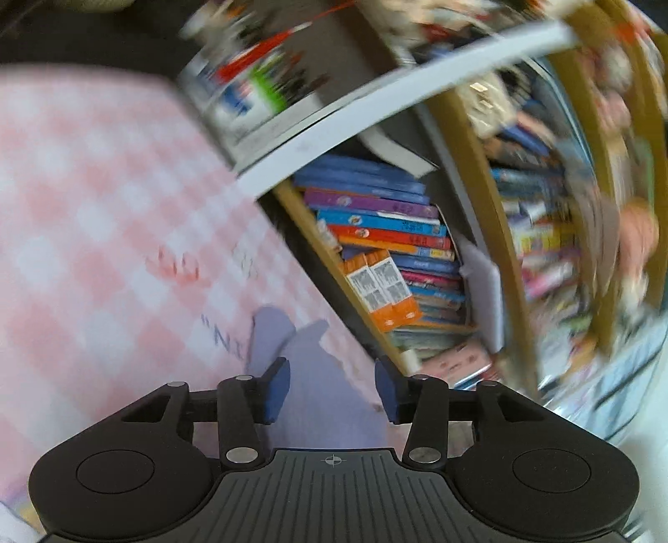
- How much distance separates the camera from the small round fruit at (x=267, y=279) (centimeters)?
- No small round fruit in view
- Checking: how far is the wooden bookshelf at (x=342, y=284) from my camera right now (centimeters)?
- Approximately 50.7 cm
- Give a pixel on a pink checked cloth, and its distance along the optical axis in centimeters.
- (x=105, y=217), 14.8 cm
